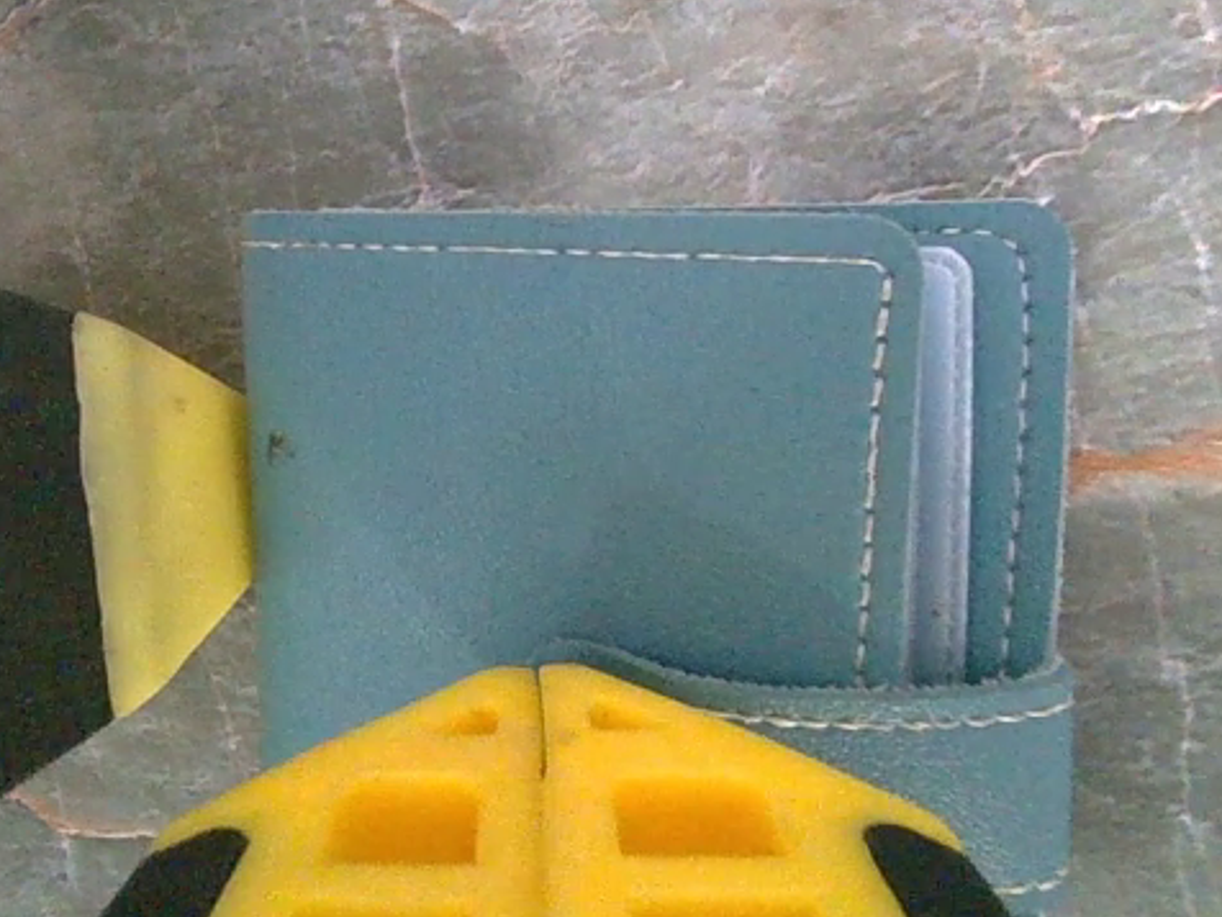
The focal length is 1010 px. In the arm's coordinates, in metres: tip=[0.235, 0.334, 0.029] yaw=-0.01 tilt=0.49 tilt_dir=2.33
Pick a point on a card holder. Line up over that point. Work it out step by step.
Card holder: at (566, 473)
Going straight down, the gripper lands at: (605, 648)
Gap right in the picture ≈ 0.001 m
Gap up in the picture ≈ 0.023 m
Picture right, in the arm's axes = (cos(yaw), sin(yaw)) = (cos(-0.01), sin(-0.01)) = (1.000, -0.010)
Picture up, in the arm's axes = (-sin(yaw), cos(yaw)) = (0.010, 1.000)
Move = gap right × picture right + gap up × picture up = 0.001 × (1.000, -0.010) + 0.023 × (0.010, 1.000) = (0.001, 0.023) m
New position = tip + move = (0.235, 0.334) + (0.001, 0.023) = (0.236, 0.357) m
Length of the move = √(0.001² + 0.023²) = 0.023 m
Lined up before moving (within 0.02 m)? 0.023 ≥ 0.02, so no
